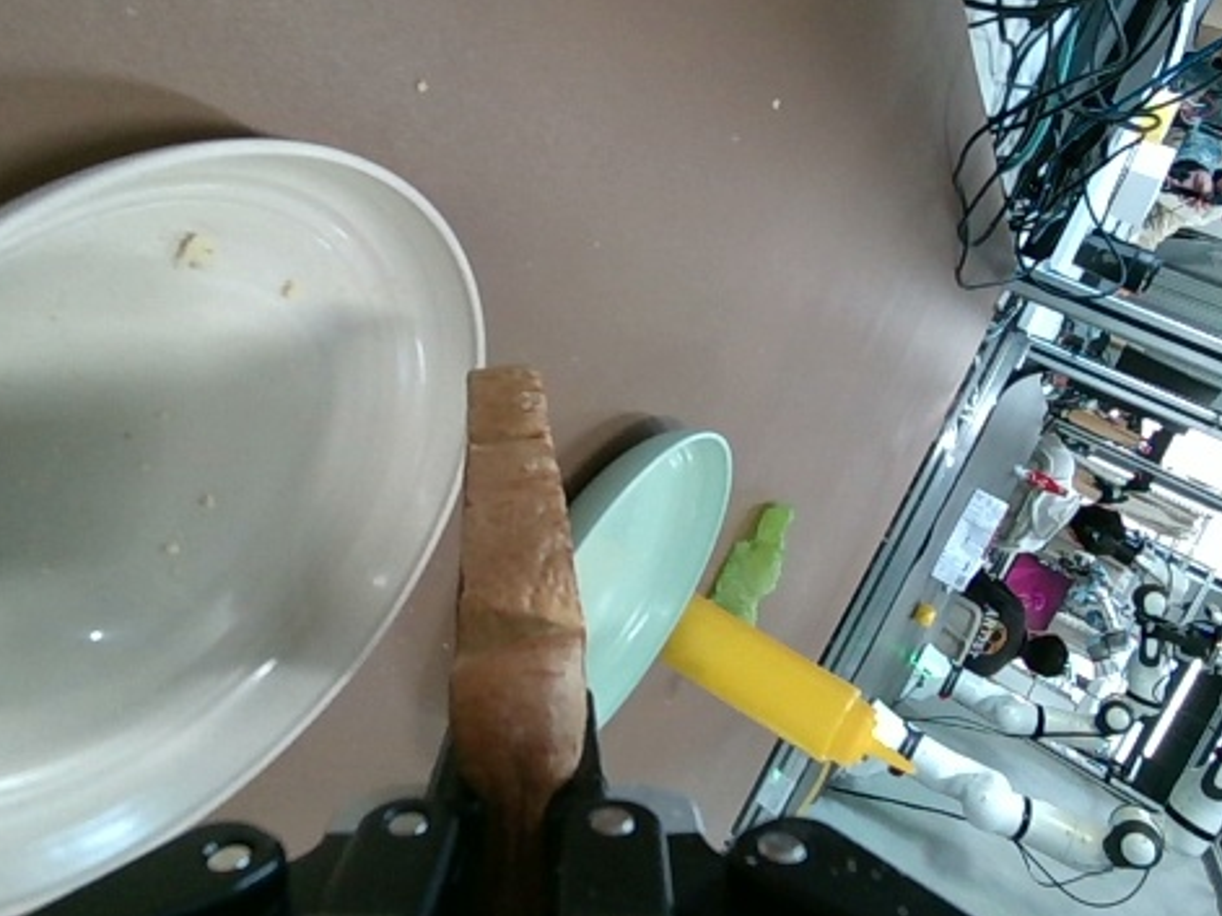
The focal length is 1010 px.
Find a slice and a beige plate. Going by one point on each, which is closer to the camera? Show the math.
Slice: at (525, 587), depth ≈ 14.6 cm
Beige plate: at (86, 535), depth ≈ 23.1 cm
Compare the depths: 14.6 < 23.1
Closer: slice
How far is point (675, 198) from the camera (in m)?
0.43
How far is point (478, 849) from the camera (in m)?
0.13
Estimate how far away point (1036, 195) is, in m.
1.18
